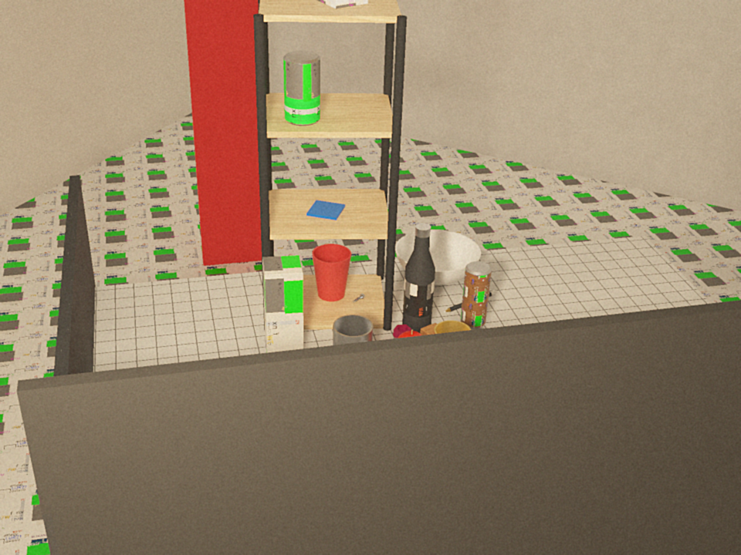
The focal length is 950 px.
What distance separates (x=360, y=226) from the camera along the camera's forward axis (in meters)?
1.846

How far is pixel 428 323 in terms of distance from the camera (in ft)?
6.304

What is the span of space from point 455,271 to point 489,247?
7.119 ft

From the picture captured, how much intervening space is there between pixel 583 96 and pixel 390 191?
10.229ft

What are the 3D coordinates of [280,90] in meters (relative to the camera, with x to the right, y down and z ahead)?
(-0.514, -1.070, 5.420)

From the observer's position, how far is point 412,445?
1203 mm

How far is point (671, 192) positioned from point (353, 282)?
3.028 meters

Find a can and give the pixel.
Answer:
[302, 88]

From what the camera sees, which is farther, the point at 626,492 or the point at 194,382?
the point at 626,492

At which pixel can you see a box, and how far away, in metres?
[283,303], 1.762 metres

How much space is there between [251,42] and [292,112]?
1.913 meters

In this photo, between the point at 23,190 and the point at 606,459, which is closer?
the point at 606,459

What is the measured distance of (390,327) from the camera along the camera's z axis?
6.326 feet

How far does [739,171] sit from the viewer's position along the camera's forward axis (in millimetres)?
4459

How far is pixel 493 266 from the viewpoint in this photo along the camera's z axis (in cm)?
216.5

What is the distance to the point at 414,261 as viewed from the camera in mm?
1851

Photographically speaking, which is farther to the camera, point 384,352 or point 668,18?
point 668,18

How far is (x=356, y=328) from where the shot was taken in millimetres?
1822

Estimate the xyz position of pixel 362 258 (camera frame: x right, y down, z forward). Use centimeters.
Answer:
(-3.5, -8.1, 404.6)
